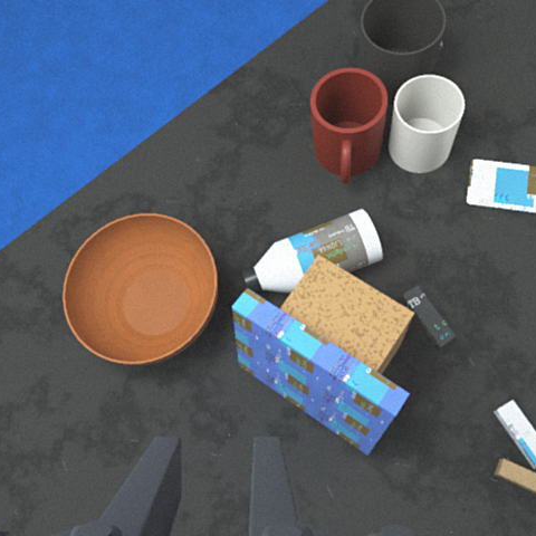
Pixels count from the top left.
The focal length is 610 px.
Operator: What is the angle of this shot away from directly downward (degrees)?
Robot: 21 degrees.
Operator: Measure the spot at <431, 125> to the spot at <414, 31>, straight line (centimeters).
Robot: 11.1 centimeters.
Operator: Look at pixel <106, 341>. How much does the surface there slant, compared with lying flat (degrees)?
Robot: 51 degrees.
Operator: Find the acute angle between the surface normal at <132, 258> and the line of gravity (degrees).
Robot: 40 degrees.
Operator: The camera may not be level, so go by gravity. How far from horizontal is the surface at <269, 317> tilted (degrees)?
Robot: 11 degrees.
